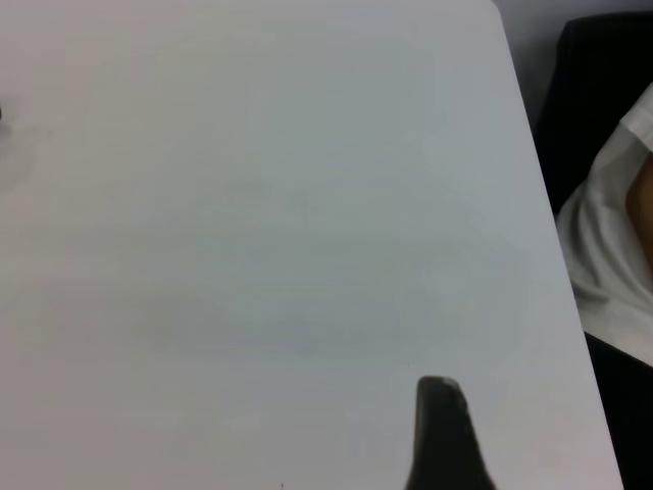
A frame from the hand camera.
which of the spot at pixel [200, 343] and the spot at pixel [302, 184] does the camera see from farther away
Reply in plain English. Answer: Between the spot at pixel [200, 343] and the spot at pixel [302, 184], the greater distance from the camera belongs to the spot at pixel [302, 184].
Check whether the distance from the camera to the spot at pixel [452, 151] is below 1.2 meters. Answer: Yes.
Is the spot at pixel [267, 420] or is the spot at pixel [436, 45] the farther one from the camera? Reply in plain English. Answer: Between the spot at pixel [267, 420] and the spot at pixel [436, 45], the object deeper in the scene is the spot at pixel [436, 45].
